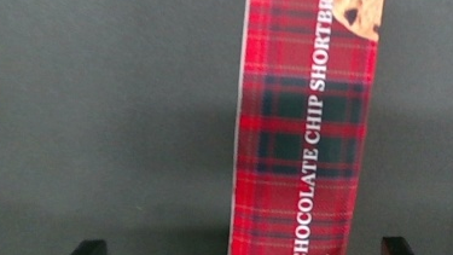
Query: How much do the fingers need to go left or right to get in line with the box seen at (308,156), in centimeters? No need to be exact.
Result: Right 2 centimetres.
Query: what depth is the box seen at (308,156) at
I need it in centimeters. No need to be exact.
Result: 14 centimetres.
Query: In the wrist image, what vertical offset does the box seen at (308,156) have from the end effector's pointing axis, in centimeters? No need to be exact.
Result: Up 4 centimetres.
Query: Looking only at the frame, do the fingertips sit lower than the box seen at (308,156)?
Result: Yes.
